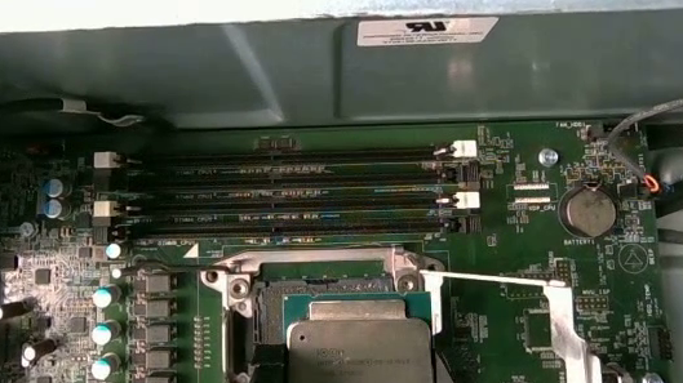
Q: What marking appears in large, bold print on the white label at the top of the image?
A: A stylised "RU" logo
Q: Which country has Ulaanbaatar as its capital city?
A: Ulaanbaatar is the capital city of Mongolia.
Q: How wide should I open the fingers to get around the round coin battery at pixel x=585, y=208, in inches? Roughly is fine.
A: Roughly 1 in.
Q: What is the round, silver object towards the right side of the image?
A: A coin cell battery
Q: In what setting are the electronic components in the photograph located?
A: The components are mounted on a green circuit board inside a metal computer chassis.
